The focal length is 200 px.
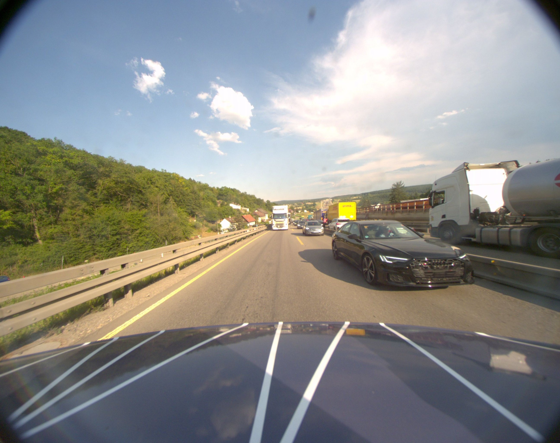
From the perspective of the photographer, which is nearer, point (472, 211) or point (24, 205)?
point (472, 211)

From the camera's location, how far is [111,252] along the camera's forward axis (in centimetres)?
4345

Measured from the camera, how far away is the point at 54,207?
44794 millimetres

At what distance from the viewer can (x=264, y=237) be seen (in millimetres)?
19130

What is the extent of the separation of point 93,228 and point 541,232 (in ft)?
206

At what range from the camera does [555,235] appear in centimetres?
608

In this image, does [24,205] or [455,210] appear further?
[24,205]

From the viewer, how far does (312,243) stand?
1354cm

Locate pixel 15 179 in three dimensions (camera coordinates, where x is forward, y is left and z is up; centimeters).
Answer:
(3418, 4612, 763)

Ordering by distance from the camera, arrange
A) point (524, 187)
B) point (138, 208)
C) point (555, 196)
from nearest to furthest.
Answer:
1. point (555, 196)
2. point (524, 187)
3. point (138, 208)

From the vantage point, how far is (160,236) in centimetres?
5439

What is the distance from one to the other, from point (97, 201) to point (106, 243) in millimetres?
19677

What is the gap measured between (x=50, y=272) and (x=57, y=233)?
287 inches

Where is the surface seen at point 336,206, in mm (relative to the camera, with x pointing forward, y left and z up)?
(31687, -8843, 2797)

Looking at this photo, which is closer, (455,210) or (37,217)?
(455,210)

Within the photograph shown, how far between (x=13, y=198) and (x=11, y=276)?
15.5m

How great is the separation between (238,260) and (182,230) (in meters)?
69.8

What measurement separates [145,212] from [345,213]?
163 ft

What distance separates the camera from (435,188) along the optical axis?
10833 mm

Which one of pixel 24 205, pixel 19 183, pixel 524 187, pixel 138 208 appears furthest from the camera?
pixel 138 208

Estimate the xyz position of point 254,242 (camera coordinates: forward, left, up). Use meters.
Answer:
(15.23, 2.09, -1.46)

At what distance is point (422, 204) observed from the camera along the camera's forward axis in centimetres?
2563

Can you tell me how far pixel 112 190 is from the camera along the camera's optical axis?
56.2 m
